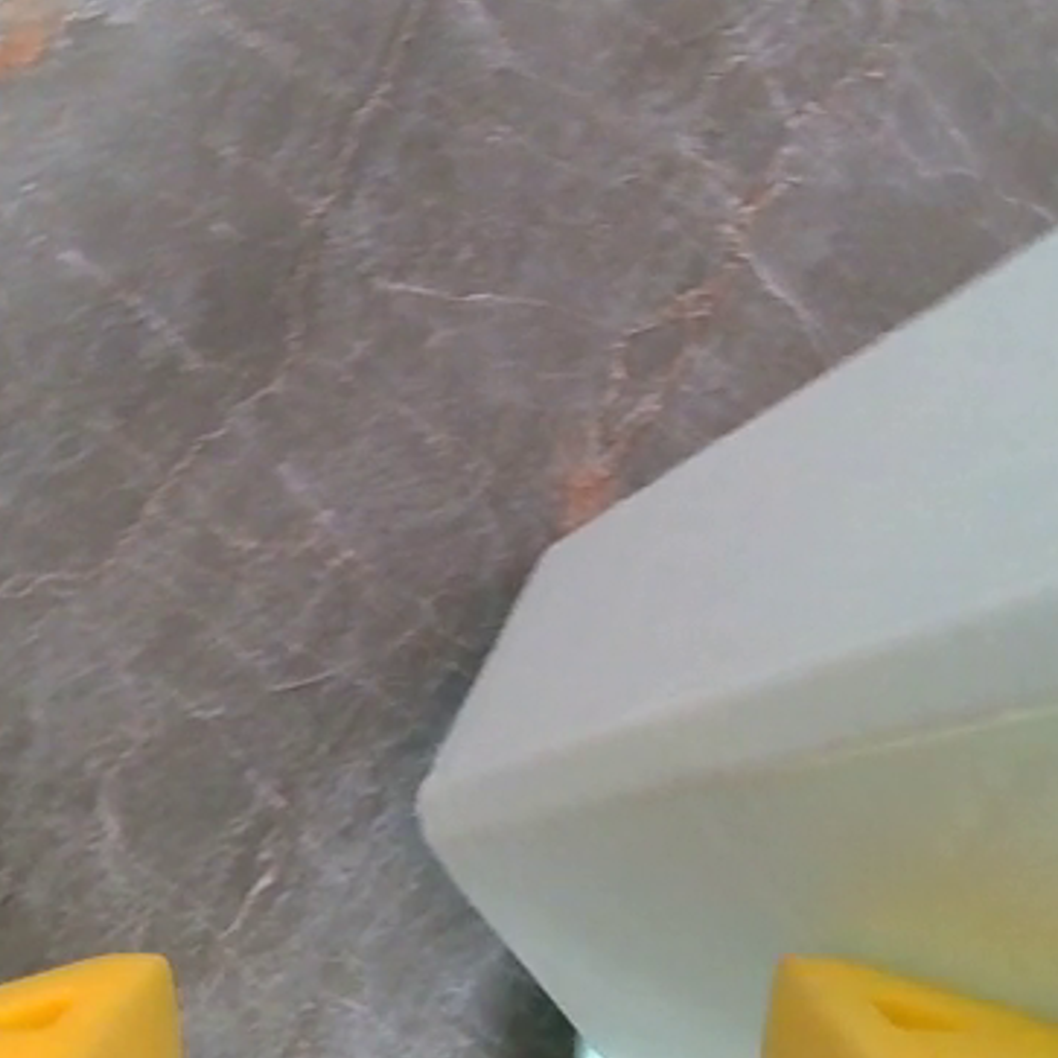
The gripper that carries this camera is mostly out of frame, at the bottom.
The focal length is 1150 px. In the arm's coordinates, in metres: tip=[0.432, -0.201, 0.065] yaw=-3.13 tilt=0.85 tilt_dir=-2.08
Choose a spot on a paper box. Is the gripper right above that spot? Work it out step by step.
Paper box: pixel (937, 698)
Where the gripper would land: (270, 971)
Offset right in the image ≈ 0.010 m
Offset up in the image ≈ 0.020 m
Image right, in the arm's axes = (cos(yaw), sin(yaw)) = (cos(-3.13), sin(-3.13)) = (-1.000, -0.012)
Image up, in the arm's axes = (-sin(yaw), cos(yaw)) = (0.012, -1.000)
Move = offset right × image right + offset up × image up = 0.010 × (-1.000, -0.012) + 0.020 × (0.012, -1.000) = (-0.010, -0.020) m
New position = tip + move = (0.432, -0.201) + (-0.010, -0.020) = (0.422, -0.221) m
Length of the move = √((-0.010)² + (-0.020)²) = 0.022 m
Lined up (within 0.02 m)? 0.022 ≥ 0.02, so no
